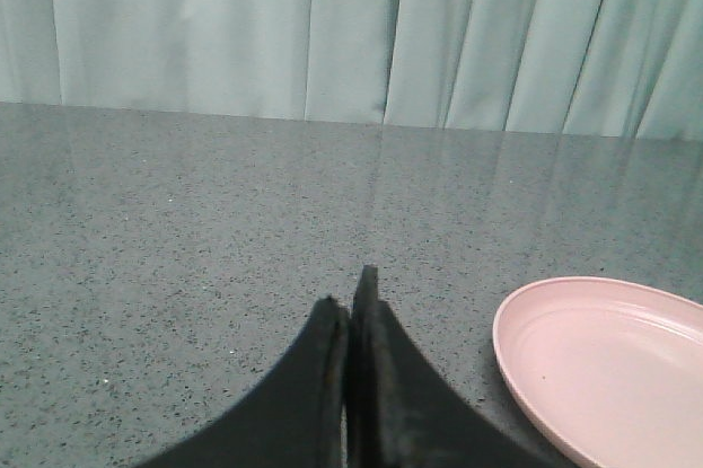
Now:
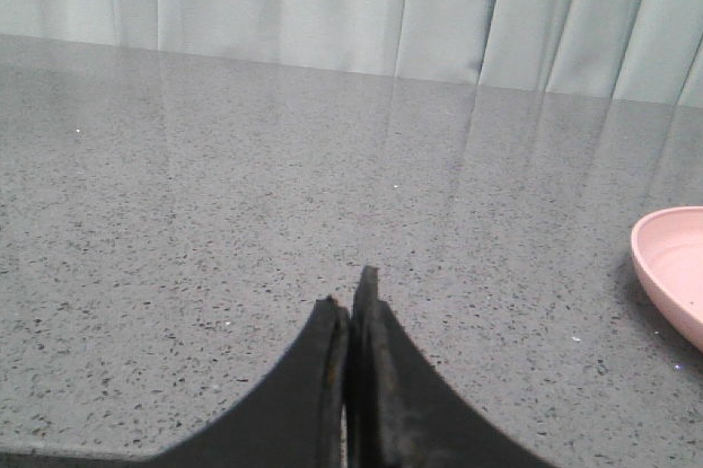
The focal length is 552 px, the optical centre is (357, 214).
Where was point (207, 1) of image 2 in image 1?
[110, 55]
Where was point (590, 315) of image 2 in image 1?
hidden
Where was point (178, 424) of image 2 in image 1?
out of view
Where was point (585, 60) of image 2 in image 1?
[478, 97]
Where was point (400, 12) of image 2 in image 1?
[305, 61]
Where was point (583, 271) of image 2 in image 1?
[460, 348]
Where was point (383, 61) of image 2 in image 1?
[292, 106]
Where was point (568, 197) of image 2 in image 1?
[455, 262]
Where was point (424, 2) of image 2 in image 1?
[328, 51]
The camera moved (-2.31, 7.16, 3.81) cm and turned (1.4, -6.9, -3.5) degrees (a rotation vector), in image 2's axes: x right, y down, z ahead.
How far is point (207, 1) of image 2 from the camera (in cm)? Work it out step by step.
In image 1: (110, 55)
Lens distortion: small
Without the rotation = (110, 55) rotated by (-1.4, 6.9, 3.5) degrees = (196, 64)
Shift in y = 64 - 1 = 63 px
Pixels from centre = 64 - 214 = -150 px
Depth = (focal length × move down - pixels from centre × move ahead) / shift = (552 × 7.16 - (-150) × 3.81) / 63 = (3952.32 - (-571.5)) / 63 = 4523.82 / 63 = 71.8 cm
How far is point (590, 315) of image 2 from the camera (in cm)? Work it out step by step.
In image 1: hidden, so can't triangulate
Depth ≈ 28.0 cm
